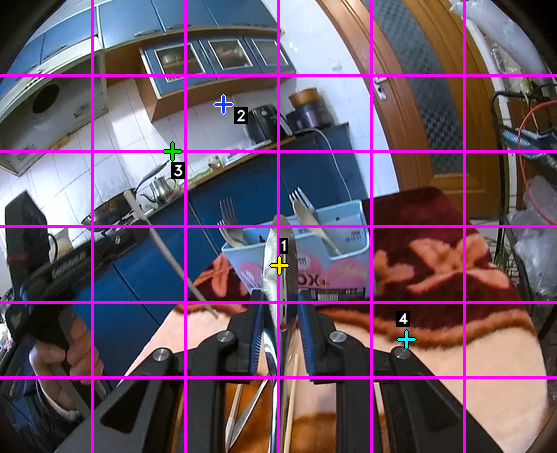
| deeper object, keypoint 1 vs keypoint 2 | Keypoint 2 |
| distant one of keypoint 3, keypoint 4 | Keypoint 3 |
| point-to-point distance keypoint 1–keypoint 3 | 133.2 centimeters |
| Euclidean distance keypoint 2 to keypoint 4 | 164.0 centimeters |
